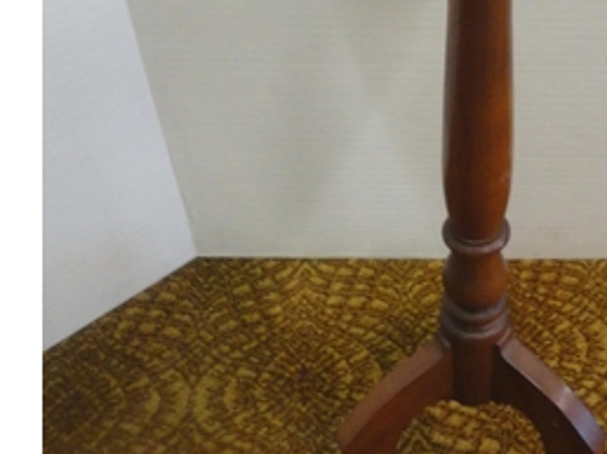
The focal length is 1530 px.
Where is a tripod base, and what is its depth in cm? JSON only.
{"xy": [509, 389], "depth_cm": 123.5}
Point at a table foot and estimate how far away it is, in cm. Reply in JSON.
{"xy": [568, 450], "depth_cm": 121.7}
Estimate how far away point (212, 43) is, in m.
1.451
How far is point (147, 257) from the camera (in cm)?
152.0
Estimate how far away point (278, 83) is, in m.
1.470
